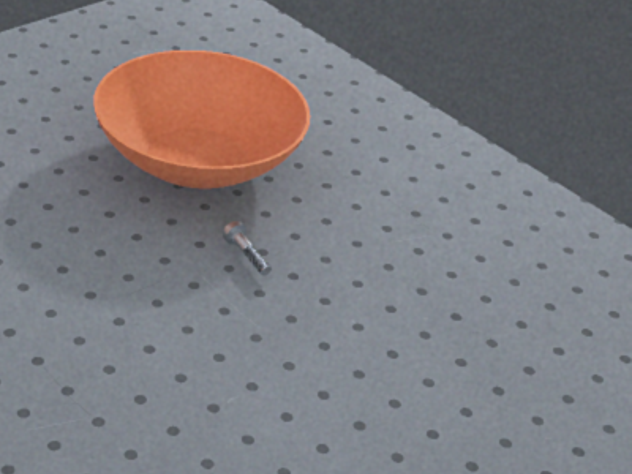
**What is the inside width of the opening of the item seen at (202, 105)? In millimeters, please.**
89

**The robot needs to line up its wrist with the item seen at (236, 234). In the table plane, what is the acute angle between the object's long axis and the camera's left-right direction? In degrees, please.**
58

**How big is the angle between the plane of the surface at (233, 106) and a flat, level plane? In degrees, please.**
43

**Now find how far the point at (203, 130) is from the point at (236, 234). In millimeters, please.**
81

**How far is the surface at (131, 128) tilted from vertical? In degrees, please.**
49

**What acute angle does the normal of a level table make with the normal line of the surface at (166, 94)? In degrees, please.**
46

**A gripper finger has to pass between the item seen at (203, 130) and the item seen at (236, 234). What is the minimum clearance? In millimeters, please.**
17

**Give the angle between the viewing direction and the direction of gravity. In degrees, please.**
52

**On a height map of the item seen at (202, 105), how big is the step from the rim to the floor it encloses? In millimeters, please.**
27

